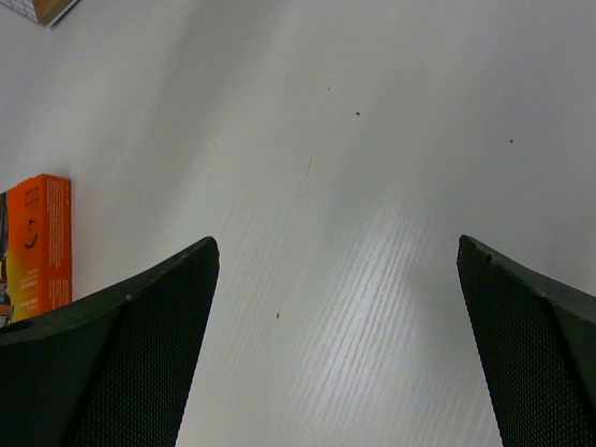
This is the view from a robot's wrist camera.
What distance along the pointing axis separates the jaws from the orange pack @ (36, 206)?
About 0.139 m

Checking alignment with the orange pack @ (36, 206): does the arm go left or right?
Left

